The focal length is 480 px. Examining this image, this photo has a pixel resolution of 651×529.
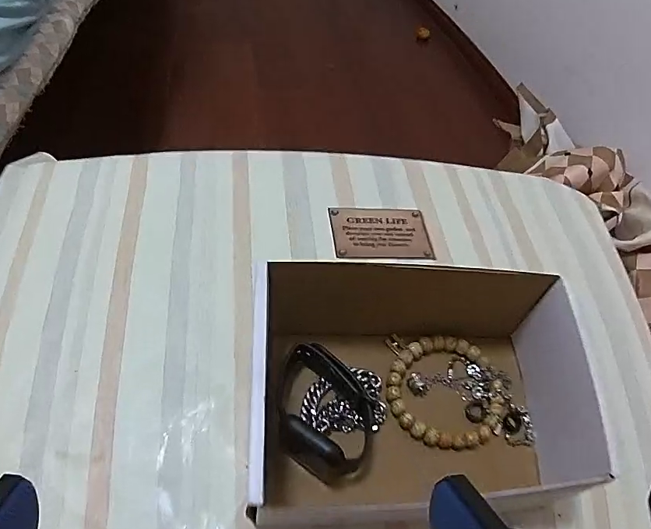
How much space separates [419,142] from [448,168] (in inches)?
32.66

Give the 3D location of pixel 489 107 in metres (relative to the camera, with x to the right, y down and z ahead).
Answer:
(0.521, -0.493, 1.380)

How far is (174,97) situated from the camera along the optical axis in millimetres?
1212

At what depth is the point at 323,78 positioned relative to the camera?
52.81 inches

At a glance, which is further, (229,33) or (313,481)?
(229,33)

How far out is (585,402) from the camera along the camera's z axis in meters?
0.226

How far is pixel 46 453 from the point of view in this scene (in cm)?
22.5

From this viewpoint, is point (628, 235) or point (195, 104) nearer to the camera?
point (628, 235)

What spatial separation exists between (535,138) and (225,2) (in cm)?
136.0

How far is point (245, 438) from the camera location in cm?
25.1

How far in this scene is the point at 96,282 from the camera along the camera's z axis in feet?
0.988

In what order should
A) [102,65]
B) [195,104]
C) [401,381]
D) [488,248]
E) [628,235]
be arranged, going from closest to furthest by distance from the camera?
[401,381] < [488,248] < [628,235] < [195,104] < [102,65]

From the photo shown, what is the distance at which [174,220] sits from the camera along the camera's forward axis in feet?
1.123

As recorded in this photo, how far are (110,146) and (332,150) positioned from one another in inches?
21.14

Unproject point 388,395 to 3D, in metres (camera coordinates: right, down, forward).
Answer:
(0.038, 0.075, 0.271)

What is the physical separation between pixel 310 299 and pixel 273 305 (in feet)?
0.068

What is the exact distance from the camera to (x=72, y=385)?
0.254 meters

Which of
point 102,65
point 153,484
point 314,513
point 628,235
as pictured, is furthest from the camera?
point 102,65

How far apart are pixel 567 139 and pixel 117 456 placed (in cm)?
101.4

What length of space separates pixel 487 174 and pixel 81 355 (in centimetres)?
36.9

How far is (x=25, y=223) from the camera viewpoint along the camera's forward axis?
1.078 feet

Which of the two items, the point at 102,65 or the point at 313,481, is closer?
the point at 313,481

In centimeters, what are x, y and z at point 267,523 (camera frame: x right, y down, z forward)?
(-2.5, 12.8, 21.2)
